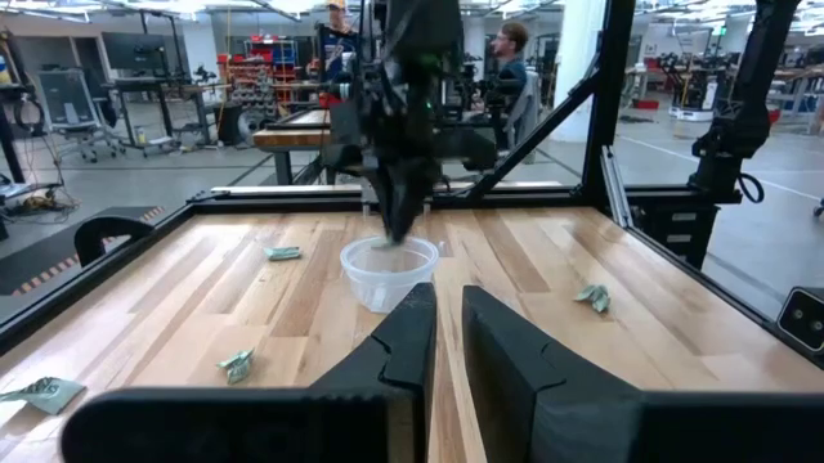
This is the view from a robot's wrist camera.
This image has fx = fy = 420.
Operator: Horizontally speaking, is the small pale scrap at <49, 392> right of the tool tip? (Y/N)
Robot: N
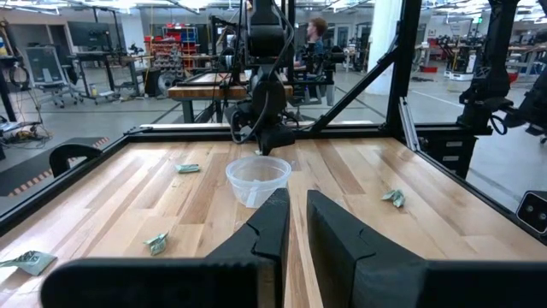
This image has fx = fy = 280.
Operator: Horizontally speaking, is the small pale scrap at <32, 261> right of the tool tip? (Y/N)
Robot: N
